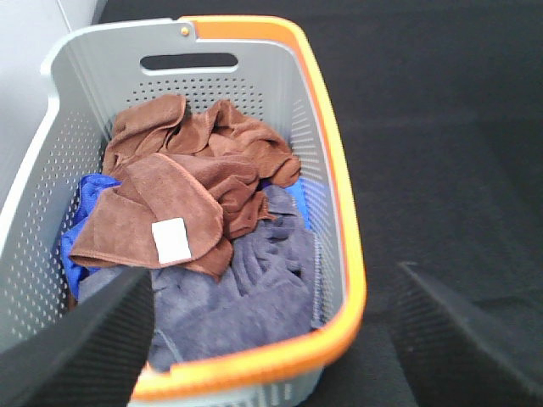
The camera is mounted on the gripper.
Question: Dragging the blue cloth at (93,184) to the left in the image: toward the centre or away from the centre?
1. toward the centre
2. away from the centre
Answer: 2.

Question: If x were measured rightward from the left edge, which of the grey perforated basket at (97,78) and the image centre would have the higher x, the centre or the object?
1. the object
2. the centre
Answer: 2.

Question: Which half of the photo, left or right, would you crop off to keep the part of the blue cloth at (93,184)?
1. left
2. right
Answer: 2.

